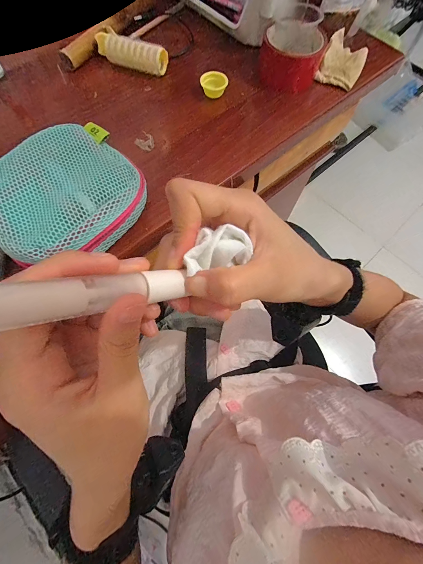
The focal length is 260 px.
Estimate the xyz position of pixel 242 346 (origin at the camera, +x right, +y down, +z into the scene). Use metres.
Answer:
(0.050, 0.103, 0.413)

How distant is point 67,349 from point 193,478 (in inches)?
8.82

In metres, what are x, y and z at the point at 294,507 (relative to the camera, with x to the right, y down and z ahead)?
(0.057, 0.156, 0.180)

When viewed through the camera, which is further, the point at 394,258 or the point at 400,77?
the point at 400,77

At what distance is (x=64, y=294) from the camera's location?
97 mm

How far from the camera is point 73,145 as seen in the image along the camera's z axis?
28.0 cm

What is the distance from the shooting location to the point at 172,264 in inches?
5.41

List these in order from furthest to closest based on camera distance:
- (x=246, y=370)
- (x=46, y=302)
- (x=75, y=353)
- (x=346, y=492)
(x=246, y=370) > (x=346, y=492) > (x=75, y=353) > (x=46, y=302)

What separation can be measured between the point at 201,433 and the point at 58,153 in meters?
0.358

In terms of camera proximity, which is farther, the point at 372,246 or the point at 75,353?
the point at 372,246

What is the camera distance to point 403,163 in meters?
1.470

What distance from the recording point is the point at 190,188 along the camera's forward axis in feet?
0.422

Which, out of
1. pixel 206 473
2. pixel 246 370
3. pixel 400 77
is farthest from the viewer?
pixel 400 77

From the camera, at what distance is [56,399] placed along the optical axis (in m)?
0.106

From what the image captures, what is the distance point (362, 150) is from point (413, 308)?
1.651 meters

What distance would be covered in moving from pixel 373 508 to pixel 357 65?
21.15 inches

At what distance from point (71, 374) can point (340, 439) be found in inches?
8.50

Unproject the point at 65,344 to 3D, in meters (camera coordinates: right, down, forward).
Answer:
(-0.064, 0.028, 0.115)

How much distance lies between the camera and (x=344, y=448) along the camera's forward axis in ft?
0.648

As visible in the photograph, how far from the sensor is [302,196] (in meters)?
1.397

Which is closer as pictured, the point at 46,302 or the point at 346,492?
the point at 46,302

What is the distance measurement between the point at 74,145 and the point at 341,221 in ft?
4.271

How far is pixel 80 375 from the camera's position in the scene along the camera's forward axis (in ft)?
0.382
